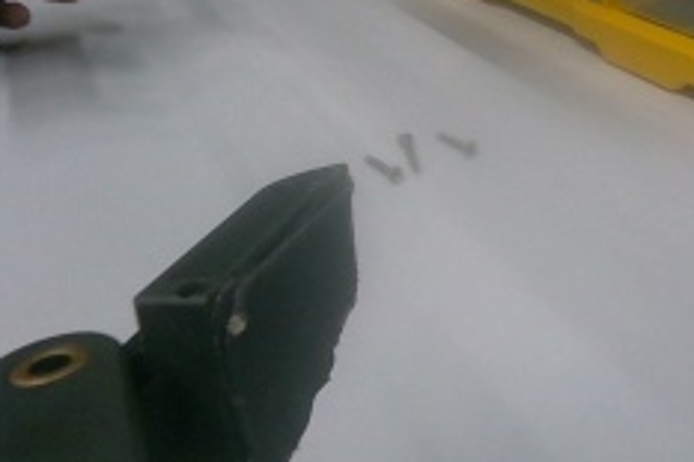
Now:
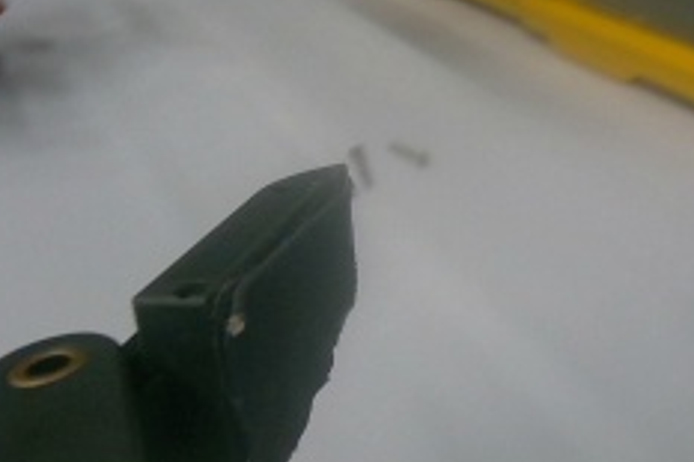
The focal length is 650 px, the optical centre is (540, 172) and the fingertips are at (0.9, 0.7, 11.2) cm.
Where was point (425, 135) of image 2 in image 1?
[472, 128]
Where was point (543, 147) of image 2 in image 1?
[589, 146]
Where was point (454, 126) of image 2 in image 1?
[501, 122]
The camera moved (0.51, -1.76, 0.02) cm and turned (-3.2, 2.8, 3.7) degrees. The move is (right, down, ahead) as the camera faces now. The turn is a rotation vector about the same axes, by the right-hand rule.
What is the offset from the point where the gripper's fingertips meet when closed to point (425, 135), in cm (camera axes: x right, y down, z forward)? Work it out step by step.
Same point in image 1: (472, 128)
Lens distortion: small
With the camera's turn undone = (472, 128) rotated by (3.2, -2.8, -3.7) degrees = (435, 97)
Shift in y = 97 − 135 = -38 px
Pixels from centre = 97 − 172 = -75 px
Depth = (focal length × move down − pixels from centre × move ahead) / shift = (650 × (-1.76) − (-75) × 0.02) / (-38) = (-1144 − (-1.5)) / (-38) = -1142.5 / (-38) = 30.1 cm
Right of the camera = (x − centre x) × depth / focal length = (425 − 540) × 30.1 / 650 = -5.3 cm
Down from the camera = (y − centre y) × depth / focal length = (135 − 172) × 30.1 / 650 = -1.7 cm
From the fingertips = (right, down, depth) − fingertips = (-5.3, -1.7, 30.1) − (0.9, 0.7, 11.2) = (-6.2, -2.4, 18.9) cm
If I closed now, would that point be between the fingertips? no
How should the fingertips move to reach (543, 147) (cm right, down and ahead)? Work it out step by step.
Same point in image 1: (589, 146)
Lens distortion: small
With the camera's turn undone = (589, 146) rotated by (3.2, -2.8, -3.7) degrees = (554, 108)
Shift in y = 108 − 147 = -39 px
Pixels from centre = 108 − 172 = -64 px
Depth = (focal length × move down − pixels from centre × move ahead) / shift = (650 × (-1.76) − (-64) × 0.02) / (-39) = (-1144 − (-1.28)) / (-39) = -1142.72 / (-39) = 29.3 cm
Right of the camera = (x − centre x) × depth / focal length = (543 − 540) × 29.3 / 650 = 0.1 cm
Down from the camera = (y − centre y) × depth / focal length = (147 − 172) × 29.3 / 650 = -1.1 cm
From the fingertips = (right, down, depth) − fingertips = (0.1, -1.1, 29.3) − (0.9, 0.7, 11.2) = (-0.8, -1.8, 18.1) cm
If I closed now, would that point be between the fingertips? no
